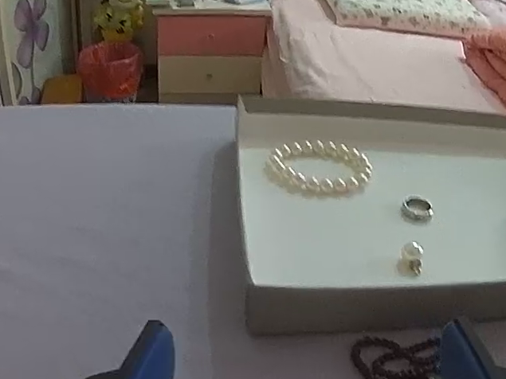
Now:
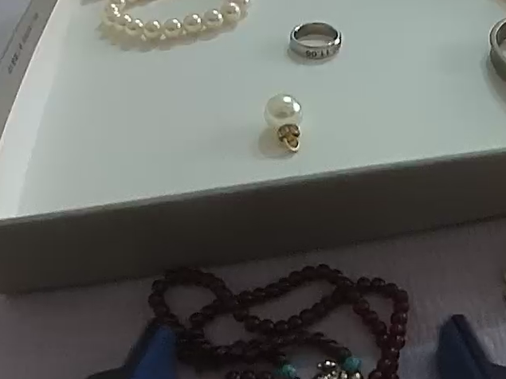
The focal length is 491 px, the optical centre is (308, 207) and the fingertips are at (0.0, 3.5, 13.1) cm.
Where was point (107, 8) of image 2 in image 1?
[270, 158]
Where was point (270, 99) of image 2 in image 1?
[405, 244]
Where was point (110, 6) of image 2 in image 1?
[272, 157]
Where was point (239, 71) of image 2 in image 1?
[372, 222]
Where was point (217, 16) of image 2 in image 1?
[355, 182]
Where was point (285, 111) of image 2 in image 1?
[414, 252]
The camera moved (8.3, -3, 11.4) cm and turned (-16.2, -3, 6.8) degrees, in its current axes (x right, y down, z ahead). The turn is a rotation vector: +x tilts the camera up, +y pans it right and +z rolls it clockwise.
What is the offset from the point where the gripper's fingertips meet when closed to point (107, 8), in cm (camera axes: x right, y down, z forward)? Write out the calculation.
Match in image 1: (270, 158)
Lens distortion: too large to triangulate
Depth by eye ≈ 21.8 cm
Right of the camera ≈ -10.2 cm
Down from the camera ≈ -10.1 cm
From the fingertips = (right, down, depth) - fingertips = (-10.2, -10.1, 21.8) - (0.0, 3.5, 13.1) = (-10.2, -13.6, 8.7) cm
Between the fingers? no
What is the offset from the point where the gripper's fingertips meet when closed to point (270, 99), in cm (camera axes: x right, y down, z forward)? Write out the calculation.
Match in image 1: (405, 244)
Lens distortion: small
With the camera's turn undone = (405, 244) rotated by (16.2, 3, -6.8) degrees = (430, 90)
Parallax in x = 430 - 270 = 160 px
Pixels from centre = 430 - 308 = 122 px
Depth = (focal length × move right - pixels from centre × move ahead) / parallax = (491 × 8.3 - 122 × 11.4) / 160 = (4075.3 - 1390.8) / 160 = 2684.5 / 160 = 16.8 cm
Right of the camera = (x - centre x) × depth / focal length = (270 - 308) × 16.8 / 491 = -1.3 cm
Down from the camera = (y - centre y) × depth / focal length = (99 - 207) × 16.8 / 491 = -3.7 cm
From the fingertips = (right, down, depth) - fingertips = (-1.3, -3.7, 16.8) - (0.0, 3.5, 13.1) = (-1.3, -7.2, 3.7) cm
Between the fingers? no
